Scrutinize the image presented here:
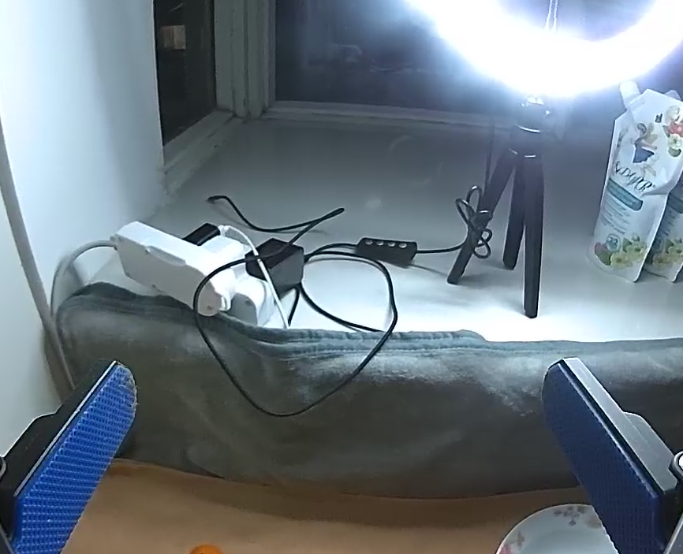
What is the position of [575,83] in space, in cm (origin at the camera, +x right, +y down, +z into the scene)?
(16.0, -12.8, 28.2)

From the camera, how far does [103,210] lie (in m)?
0.412

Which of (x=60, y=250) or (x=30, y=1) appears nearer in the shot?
(x=30, y=1)

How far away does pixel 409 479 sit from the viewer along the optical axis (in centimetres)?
40.7

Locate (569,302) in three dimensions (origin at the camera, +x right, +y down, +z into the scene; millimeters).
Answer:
(223, 29, 438)

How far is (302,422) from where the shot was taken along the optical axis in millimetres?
387

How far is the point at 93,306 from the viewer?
0.345m

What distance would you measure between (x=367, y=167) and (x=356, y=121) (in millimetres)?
252

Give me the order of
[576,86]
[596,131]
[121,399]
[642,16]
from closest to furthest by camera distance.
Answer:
[121,399] → [642,16] → [576,86] → [596,131]

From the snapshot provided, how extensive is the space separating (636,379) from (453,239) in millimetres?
260

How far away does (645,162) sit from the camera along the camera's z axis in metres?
0.410

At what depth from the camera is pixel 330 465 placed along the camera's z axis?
0.399 meters

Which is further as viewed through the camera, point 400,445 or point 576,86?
point 400,445

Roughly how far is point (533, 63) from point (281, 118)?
0.699 metres

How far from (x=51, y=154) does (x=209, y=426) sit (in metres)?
0.262

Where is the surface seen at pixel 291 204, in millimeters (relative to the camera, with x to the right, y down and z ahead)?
(-62, -89, 588)

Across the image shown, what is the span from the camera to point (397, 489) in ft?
1.378

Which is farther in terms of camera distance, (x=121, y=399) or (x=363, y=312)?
(x=363, y=312)

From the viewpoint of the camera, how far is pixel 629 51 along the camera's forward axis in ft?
0.807

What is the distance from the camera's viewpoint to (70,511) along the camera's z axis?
73 millimetres

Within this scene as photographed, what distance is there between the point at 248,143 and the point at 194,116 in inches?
4.40

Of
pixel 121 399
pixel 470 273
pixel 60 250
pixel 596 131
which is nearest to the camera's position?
pixel 121 399

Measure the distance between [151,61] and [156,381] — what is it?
0.338 metres
